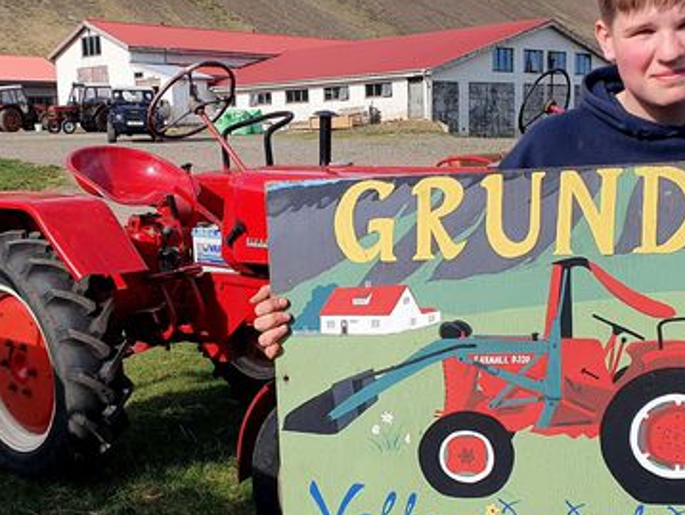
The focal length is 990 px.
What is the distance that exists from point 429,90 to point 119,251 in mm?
31640

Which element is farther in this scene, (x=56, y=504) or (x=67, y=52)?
(x=67, y=52)

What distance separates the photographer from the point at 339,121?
3445 centimetres

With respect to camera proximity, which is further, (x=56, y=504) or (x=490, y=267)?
(x=56, y=504)

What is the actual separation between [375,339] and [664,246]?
47 centimetres

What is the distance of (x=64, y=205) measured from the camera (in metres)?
3.79

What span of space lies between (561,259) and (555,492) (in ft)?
1.21

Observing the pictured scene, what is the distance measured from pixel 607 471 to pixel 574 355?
0.19 meters

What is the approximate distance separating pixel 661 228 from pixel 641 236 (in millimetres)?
30

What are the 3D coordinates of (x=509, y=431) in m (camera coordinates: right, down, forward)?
(0.27, 0.28, 1.56)

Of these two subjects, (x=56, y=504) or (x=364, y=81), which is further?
(x=364, y=81)

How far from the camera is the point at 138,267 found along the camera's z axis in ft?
11.9

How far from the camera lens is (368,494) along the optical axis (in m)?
1.62

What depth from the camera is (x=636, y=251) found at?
1507 mm

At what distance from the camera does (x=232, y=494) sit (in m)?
3.62

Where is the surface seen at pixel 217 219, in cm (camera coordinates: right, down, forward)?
(-49, -15, 388)

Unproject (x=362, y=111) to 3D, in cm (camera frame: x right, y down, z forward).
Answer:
(72, -522, 3590)

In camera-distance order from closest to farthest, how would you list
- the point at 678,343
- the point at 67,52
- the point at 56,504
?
the point at 678,343 < the point at 56,504 < the point at 67,52

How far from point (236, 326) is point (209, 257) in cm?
29

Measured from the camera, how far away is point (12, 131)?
33109mm

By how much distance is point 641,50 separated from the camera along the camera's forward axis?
1.53 meters

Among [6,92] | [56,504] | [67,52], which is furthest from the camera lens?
[67,52]

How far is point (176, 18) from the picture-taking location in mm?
78665
